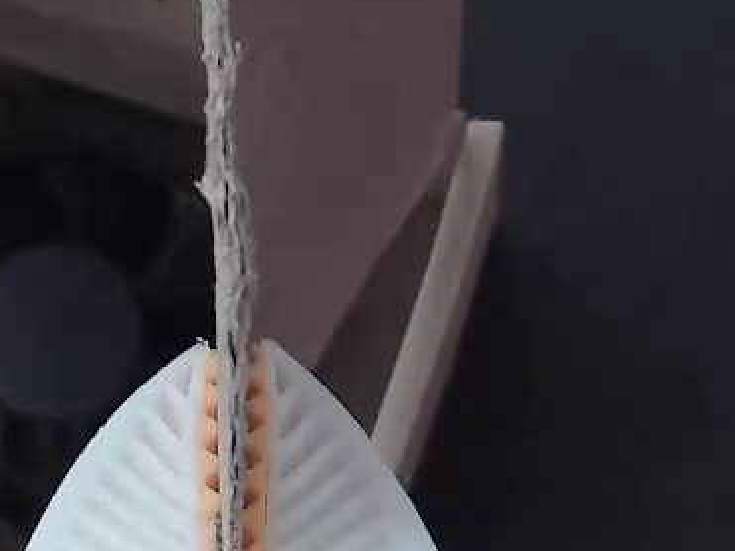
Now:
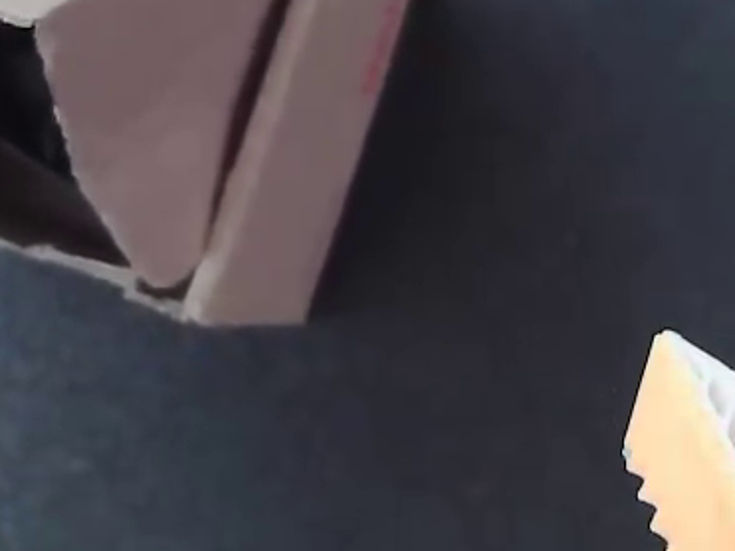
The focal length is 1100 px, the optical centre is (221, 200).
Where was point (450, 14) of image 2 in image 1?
[530, 325]
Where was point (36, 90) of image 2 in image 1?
out of view
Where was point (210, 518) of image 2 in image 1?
out of view
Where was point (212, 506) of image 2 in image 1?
out of view
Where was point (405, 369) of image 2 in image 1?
out of view
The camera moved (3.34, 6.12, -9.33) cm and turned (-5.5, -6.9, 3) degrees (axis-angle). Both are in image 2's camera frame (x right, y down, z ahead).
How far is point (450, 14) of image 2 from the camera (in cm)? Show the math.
Same point in image 1: (530, 325)
Lens distortion: too large to triangulate
Depth by eye: about 34.2 cm
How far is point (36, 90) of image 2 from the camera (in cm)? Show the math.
Same point in image 1: out of view, so can't triangulate
Depth by eye: about 37.1 cm
